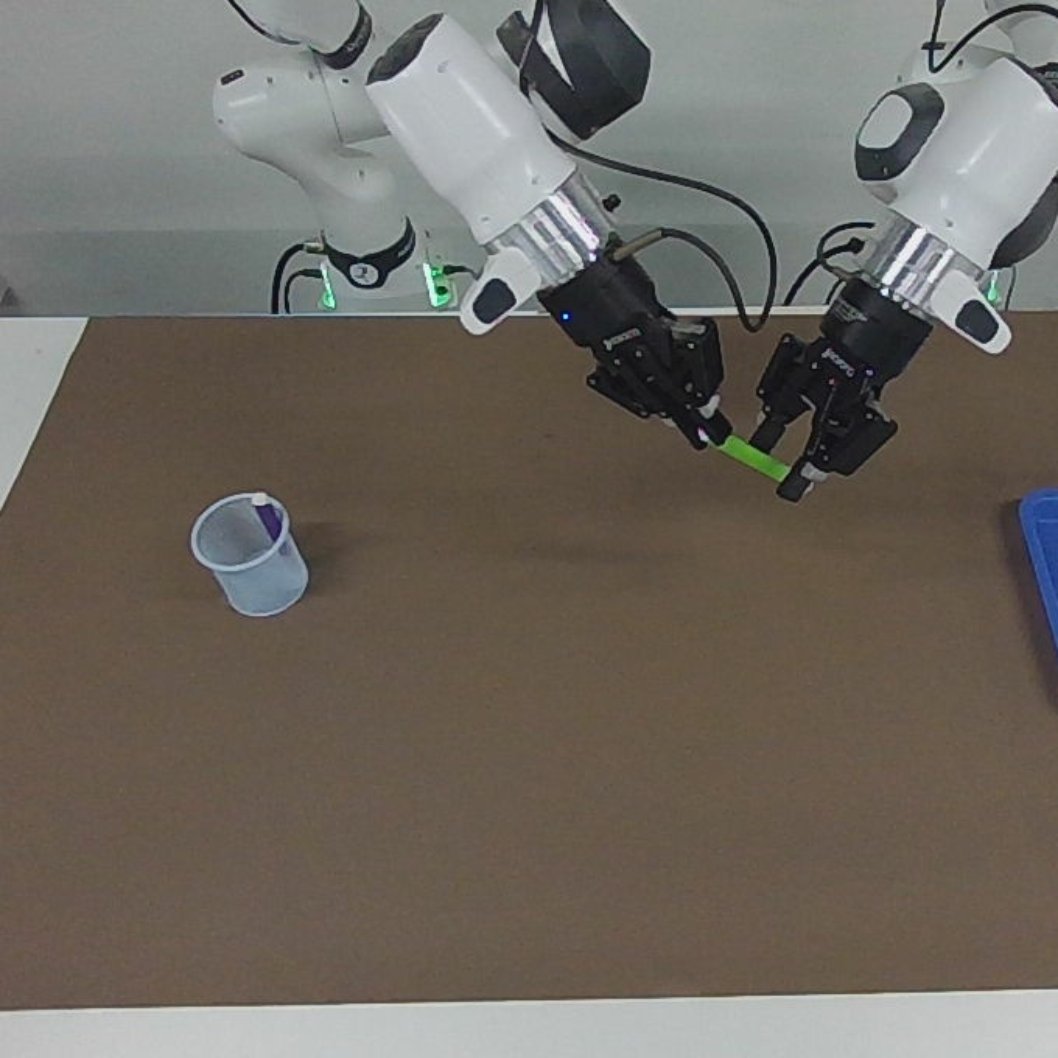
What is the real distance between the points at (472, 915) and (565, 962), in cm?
9.0
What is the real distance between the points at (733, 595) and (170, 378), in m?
0.738
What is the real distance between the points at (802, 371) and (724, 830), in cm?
41.8
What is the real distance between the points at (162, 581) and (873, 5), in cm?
136.5
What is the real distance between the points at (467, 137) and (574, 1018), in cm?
67.2
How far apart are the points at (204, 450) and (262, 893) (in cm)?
51.9
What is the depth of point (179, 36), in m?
1.554
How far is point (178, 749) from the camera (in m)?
0.897
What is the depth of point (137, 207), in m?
1.823
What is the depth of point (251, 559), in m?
0.957
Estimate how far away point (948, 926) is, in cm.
81.9
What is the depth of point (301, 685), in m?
0.934
